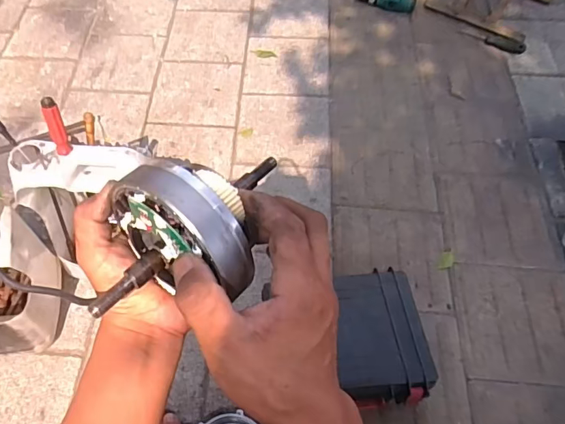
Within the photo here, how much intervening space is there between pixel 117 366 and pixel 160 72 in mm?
1111

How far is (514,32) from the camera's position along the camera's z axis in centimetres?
138.8

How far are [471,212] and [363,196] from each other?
0.795 feet

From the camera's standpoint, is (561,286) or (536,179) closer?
(561,286)

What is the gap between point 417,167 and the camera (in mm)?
1160

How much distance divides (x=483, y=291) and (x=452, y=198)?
0.231 metres

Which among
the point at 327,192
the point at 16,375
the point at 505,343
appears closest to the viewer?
the point at 16,375

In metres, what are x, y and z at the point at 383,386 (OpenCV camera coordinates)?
(0.164, 0.289, 0.772)

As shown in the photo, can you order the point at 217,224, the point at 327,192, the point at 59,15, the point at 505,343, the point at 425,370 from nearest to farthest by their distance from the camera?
the point at 217,224 → the point at 425,370 → the point at 505,343 → the point at 327,192 → the point at 59,15

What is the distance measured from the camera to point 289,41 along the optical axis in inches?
54.38

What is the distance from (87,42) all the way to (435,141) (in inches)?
41.08

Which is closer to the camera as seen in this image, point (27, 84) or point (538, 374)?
point (538, 374)

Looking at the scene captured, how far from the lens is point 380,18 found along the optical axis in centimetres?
142.6

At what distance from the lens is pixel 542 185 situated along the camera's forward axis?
3.749 ft

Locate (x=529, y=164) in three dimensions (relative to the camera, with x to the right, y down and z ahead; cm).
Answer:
(58.5, -11.2, 117.1)

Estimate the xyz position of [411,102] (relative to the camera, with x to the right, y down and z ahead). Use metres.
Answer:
(0.331, -0.285, 1.261)

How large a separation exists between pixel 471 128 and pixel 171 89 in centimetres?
78.4

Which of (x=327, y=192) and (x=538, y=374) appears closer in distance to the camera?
(x=538, y=374)

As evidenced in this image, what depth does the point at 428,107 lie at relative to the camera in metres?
1.253

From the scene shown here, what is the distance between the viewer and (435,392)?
0.877 m

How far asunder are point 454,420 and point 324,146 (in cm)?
66.2

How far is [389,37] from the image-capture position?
138.8 centimetres

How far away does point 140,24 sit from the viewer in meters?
1.404
